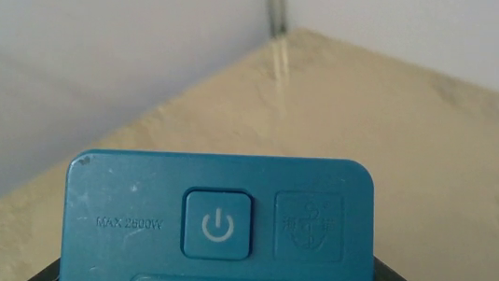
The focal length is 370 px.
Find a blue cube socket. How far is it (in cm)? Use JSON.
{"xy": [203, 259], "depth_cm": 6.4}
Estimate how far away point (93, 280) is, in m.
0.064
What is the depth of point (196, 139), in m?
0.535
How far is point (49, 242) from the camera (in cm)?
44.5
